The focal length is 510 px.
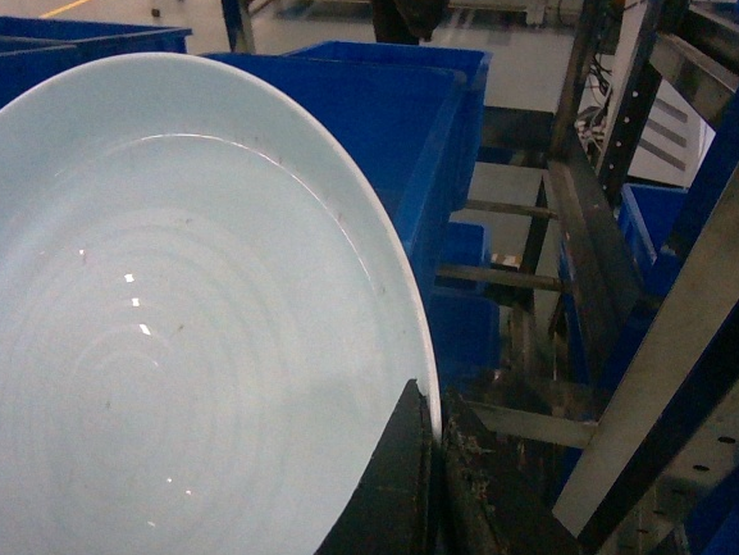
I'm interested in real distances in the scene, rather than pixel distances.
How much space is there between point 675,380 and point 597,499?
0.20 meters

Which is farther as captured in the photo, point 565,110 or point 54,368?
point 565,110

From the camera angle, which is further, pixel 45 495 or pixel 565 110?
pixel 565 110

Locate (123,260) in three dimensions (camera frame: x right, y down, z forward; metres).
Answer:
(-0.068, -0.005, 0.143)

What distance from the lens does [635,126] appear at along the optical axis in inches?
37.49

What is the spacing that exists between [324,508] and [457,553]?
3.8 cm

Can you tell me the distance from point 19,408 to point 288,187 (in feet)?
0.32

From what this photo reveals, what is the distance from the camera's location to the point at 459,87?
0.56m

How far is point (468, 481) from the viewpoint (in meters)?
0.07

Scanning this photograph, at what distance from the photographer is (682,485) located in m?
0.47

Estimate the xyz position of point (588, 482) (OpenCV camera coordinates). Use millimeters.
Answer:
(198, 186, 458)

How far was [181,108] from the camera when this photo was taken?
13.2cm

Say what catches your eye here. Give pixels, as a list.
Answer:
- blue tray (360, 114)

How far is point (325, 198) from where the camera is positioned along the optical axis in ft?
0.38

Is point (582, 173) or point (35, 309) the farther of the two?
point (582, 173)

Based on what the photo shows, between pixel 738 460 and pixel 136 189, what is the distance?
50.9cm

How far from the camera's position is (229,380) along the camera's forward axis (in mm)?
124

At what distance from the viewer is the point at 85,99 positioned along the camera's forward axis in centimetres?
13.6
